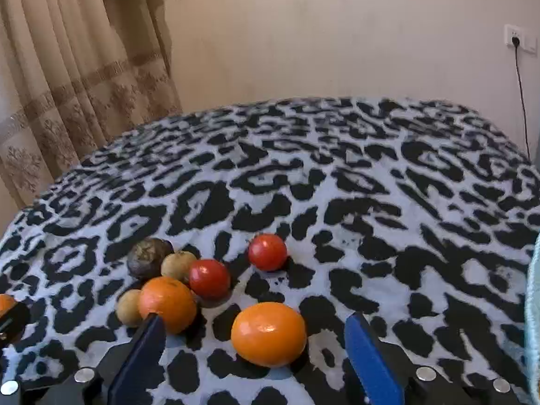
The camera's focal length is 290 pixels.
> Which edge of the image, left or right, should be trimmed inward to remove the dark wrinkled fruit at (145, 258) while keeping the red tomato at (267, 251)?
left
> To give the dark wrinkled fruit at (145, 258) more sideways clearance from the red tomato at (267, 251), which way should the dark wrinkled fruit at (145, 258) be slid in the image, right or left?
left
